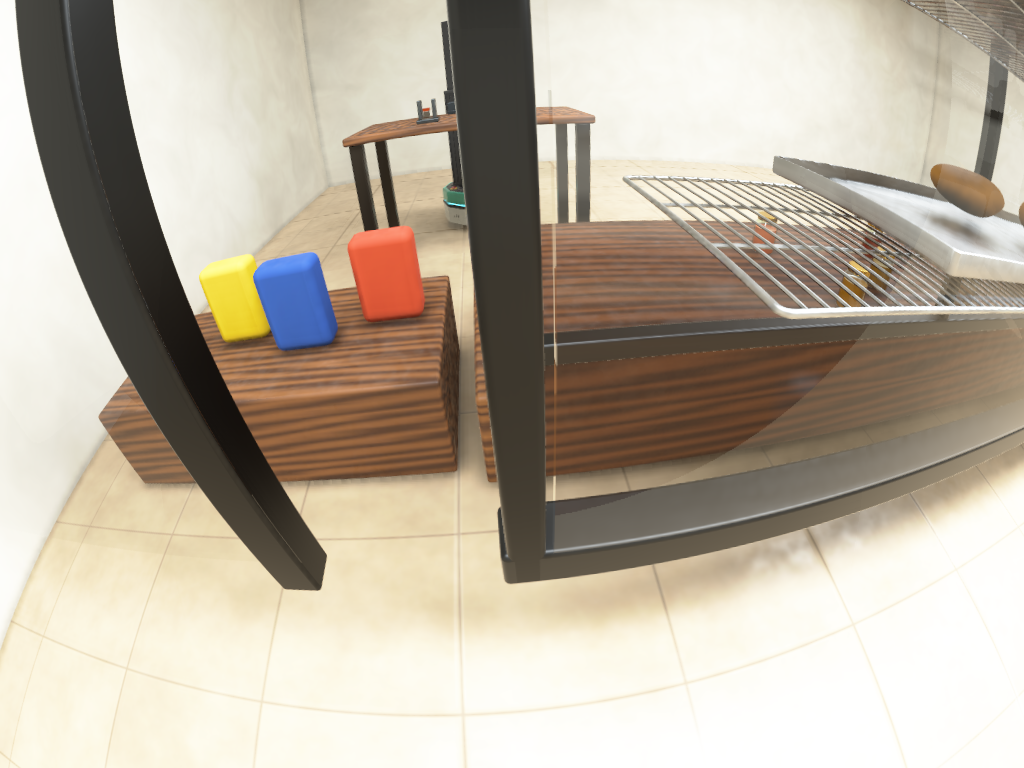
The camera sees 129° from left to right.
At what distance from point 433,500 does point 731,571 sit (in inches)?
30.51

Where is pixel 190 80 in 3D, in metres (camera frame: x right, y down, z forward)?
(-1.970, -1.860, 1.839)

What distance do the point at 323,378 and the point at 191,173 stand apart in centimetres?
213.8

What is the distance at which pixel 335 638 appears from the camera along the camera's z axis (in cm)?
85.0

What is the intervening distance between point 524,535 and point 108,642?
127.8 cm

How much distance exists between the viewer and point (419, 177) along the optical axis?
4.318 meters

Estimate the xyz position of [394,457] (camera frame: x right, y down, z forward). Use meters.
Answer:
(-0.314, 0.197, 1.176)

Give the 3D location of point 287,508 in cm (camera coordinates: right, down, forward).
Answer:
(-25.9, 14.3, 46.6)

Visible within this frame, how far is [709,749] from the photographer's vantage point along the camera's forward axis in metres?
0.611

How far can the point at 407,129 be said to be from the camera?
1.672 meters

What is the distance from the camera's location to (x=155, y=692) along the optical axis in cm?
67.0

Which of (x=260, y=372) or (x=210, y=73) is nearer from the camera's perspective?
(x=260, y=372)

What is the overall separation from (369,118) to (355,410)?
4343 millimetres

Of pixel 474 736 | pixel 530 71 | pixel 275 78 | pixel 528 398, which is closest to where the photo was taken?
pixel 530 71

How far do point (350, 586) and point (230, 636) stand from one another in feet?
1.134

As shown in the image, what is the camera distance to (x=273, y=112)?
9.944ft

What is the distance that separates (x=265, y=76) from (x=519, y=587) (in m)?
4.109

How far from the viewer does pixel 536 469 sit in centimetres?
38.5

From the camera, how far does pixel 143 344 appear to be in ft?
0.892

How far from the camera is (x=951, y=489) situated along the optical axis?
95.9cm

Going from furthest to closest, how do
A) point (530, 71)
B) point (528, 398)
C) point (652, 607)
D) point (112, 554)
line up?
point (112, 554)
point (652, 607)
point (528, 398)
point (530, 71)

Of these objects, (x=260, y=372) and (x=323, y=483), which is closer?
(x=260, y=372)

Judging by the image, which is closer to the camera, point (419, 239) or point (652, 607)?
point (652, 607)
